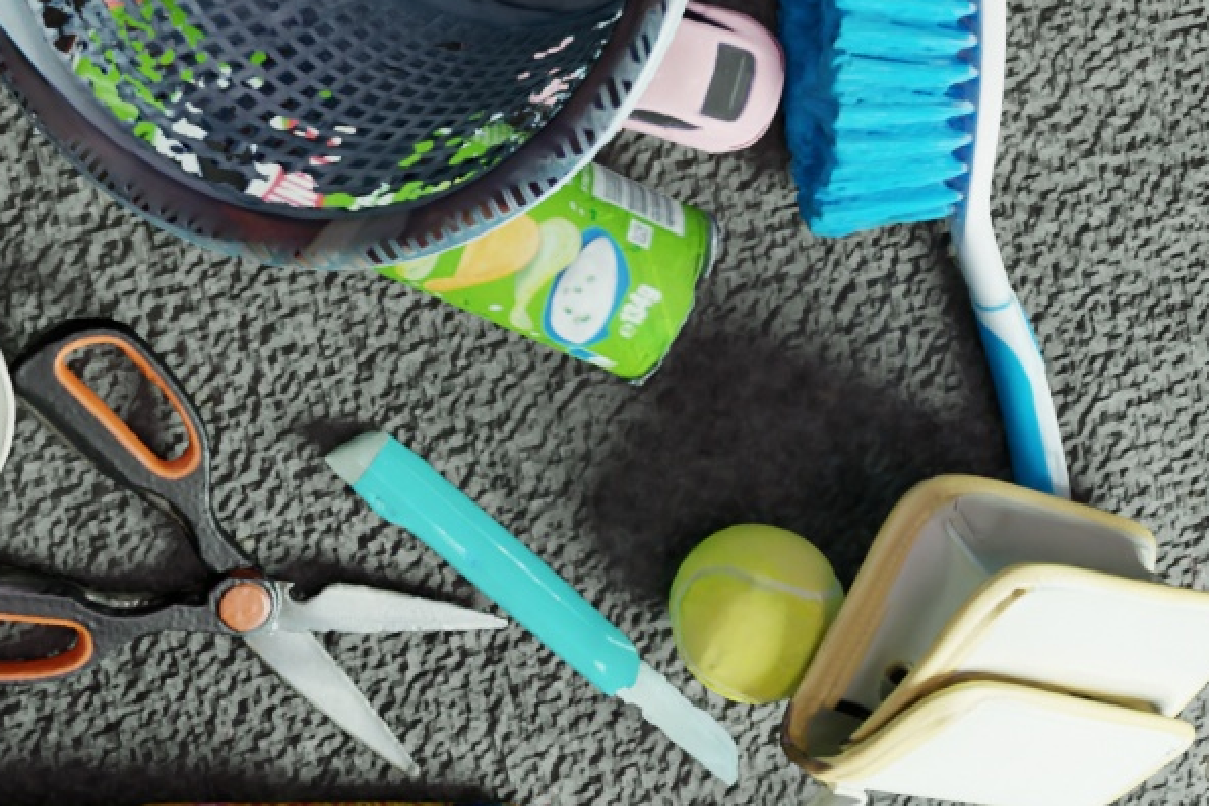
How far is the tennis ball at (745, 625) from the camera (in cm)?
69.7
